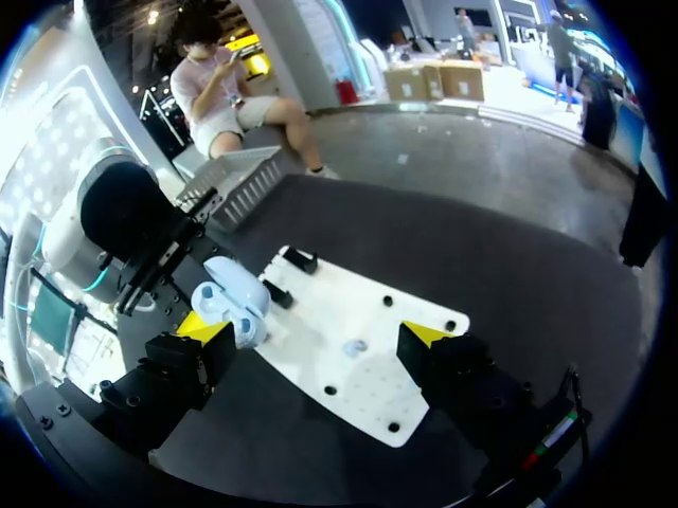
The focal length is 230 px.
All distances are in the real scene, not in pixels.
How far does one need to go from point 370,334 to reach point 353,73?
359.6 cm

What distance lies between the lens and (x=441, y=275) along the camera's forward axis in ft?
0.822

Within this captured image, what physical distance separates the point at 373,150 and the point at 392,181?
1.820 ft

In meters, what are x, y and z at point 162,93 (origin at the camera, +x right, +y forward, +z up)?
(-2.966, 2.532, 2.795)

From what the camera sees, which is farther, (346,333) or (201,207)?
(346,333)

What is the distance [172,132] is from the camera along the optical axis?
9.748 feet

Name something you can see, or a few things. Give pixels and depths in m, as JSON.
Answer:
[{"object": "pale earbud", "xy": [356, 346], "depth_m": 0.228}, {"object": "board", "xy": [371, 398], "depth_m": 0.188}, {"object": "case", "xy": [238, 300], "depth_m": 0.118}]

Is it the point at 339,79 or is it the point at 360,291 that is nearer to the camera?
the point at 360,291

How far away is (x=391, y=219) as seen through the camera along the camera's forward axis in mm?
336

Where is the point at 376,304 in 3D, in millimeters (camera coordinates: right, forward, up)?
(61, 256, -68)

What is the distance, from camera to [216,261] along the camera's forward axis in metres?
0.119

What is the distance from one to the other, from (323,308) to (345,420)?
14.3 cm

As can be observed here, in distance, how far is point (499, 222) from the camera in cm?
25.7

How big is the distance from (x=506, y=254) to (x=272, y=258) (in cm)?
36.0

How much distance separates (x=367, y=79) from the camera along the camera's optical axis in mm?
2639

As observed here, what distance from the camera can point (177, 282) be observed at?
14.9 centimetres

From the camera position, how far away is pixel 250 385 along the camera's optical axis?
241mm

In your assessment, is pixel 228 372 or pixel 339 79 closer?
pixel 228 372
